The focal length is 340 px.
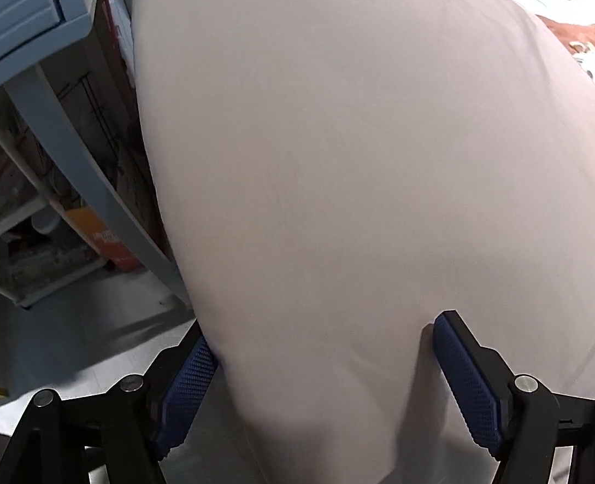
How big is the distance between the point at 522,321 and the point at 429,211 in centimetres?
6.2

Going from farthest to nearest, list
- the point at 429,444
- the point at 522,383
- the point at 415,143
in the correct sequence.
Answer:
1. the point at 415,143
2. the point at 429,444
3. the point at 522,383

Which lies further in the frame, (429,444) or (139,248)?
(139,248)

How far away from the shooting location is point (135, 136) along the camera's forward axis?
567 millimetres

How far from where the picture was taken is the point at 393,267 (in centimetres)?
10.8

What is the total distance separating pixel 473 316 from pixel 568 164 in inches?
4.67

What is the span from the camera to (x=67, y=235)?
57.1 centimetres

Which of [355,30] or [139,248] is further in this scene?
[139,248]

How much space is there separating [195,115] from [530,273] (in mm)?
148

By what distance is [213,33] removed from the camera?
0.383 feet

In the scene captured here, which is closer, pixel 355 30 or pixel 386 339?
pixel 386 339

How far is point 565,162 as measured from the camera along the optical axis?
14.2 cm

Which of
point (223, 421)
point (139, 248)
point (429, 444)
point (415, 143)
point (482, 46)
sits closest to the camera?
point (429, 444)

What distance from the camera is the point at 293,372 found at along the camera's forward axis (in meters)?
0.093

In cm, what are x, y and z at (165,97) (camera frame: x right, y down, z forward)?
(-4.9, -5.1, 10.7)

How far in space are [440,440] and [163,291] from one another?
610 millimetres

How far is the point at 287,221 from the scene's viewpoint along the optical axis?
105 millimetres

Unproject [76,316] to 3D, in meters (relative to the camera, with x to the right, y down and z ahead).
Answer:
(-0.465, 0.159, 0.579)

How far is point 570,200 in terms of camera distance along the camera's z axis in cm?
13.4

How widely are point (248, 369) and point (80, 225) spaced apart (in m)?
0.506

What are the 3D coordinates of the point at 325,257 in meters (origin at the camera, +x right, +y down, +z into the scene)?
(0.009, 0.005, 0.104)

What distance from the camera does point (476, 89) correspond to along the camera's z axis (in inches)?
5.59

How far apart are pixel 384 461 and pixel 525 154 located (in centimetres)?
15.3
